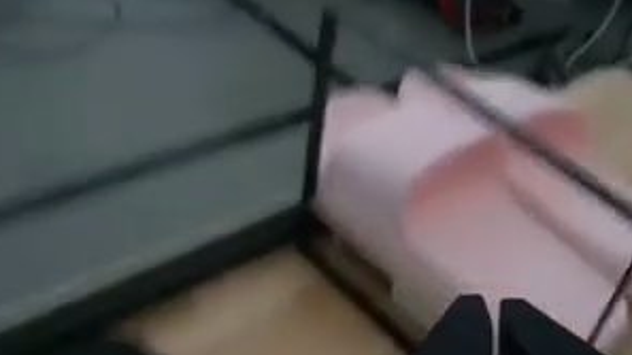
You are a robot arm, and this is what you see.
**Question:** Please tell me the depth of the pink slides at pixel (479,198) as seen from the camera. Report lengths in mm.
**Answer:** 421 mm or so.

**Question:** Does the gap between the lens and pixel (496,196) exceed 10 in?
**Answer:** Yes

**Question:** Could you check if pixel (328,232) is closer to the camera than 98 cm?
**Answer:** Yes

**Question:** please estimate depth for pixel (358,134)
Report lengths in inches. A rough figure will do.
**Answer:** Roughly 17 in from the viewpoint.

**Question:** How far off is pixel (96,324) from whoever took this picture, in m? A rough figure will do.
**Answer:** Roughly 0.40 m from the viewpoint.

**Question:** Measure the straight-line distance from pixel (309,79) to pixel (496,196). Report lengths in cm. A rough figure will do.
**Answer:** Close to 188 cm.

